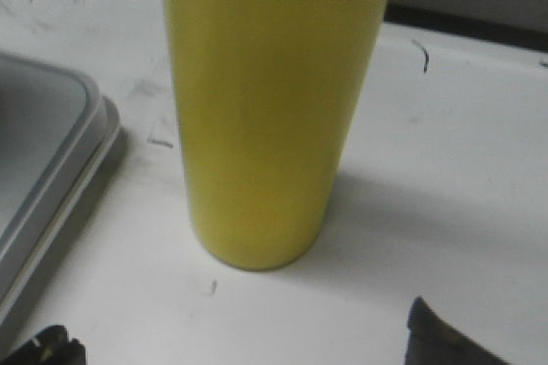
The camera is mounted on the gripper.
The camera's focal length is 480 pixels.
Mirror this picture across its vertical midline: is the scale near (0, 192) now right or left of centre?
right
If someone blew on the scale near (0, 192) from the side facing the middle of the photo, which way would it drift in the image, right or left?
left
